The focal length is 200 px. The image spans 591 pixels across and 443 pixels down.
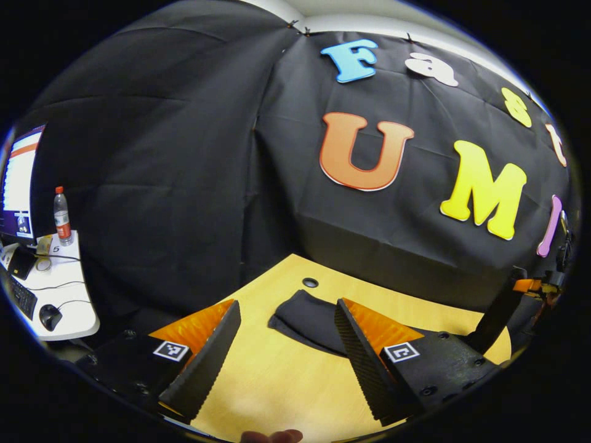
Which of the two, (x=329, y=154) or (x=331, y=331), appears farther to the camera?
(x=329, y=154)

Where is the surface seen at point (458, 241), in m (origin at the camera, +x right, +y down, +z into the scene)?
(0.544, 0.072, 0.490)

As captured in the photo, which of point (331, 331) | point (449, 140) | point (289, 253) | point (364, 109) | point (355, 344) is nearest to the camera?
point (355, 344)

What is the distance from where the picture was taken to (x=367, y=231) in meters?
0.628

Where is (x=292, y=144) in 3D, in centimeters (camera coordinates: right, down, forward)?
(-1.0, -32.9, 68.8)

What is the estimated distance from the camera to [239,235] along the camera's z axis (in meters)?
0.823

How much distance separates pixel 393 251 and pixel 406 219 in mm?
130

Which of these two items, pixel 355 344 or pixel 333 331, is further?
pixel 333 331

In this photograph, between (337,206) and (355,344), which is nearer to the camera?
(355,344)

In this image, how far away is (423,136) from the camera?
503 mm

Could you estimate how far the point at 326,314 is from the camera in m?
0.433

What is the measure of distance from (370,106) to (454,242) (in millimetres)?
613

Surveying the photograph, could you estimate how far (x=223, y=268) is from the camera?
812 millimetres

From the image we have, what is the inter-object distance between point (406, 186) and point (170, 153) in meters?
0.796

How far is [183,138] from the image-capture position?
0.551 m

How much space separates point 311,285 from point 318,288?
2.6 cm

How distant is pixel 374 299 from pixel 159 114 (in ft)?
3.353

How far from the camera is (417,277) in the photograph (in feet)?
1.887

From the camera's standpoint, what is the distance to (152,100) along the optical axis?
413 mm

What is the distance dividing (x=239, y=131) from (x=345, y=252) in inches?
26.04

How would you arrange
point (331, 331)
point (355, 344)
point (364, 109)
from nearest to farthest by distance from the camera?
point (355, 344)
point (331, 331)
point (364, 109)

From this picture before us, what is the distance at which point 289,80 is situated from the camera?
2.069 ft

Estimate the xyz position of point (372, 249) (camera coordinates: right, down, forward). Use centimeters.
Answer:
(26.1, 10.7, 62.9)
